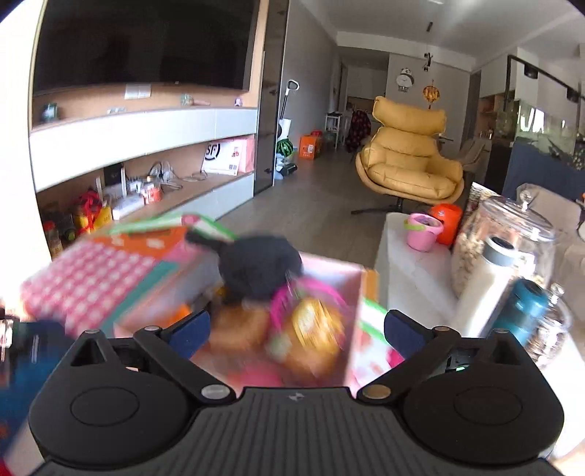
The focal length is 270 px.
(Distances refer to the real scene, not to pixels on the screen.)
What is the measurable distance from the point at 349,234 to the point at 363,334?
1540mm

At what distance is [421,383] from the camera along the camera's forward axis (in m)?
0.06

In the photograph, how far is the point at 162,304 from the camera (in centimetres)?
25.1

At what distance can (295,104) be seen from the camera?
335.3cm

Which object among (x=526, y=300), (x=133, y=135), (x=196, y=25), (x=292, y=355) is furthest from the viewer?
(x=196, y=25)

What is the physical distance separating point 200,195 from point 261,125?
93.9 centimetres

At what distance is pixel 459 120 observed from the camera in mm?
4029

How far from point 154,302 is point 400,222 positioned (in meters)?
0.94

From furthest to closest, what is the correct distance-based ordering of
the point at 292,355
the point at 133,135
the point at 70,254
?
the point at 133,135 > the point at 70,254 > the point at 292,355

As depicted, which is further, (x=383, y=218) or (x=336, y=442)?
(x=383, y=218)

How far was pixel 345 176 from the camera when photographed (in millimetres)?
3177

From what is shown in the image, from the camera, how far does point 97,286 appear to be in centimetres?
32.4

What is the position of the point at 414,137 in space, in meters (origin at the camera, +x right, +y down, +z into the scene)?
(0.979, -0.901, 1.961)

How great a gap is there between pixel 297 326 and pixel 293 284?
65 mm

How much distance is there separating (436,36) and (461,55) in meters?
0.70

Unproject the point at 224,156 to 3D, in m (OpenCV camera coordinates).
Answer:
(-0.531, -0.681, 1.914)

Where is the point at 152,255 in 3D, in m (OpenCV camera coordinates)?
(-0.241, 0.013, 0.418)

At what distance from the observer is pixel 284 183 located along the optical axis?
271.1cm

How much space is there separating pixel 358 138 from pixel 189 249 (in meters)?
3.70

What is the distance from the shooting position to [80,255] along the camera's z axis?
1.244ft

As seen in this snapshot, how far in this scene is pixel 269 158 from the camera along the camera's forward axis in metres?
2.42

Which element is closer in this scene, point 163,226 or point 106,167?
point 163,226

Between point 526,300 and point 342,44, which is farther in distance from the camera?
point 342,44
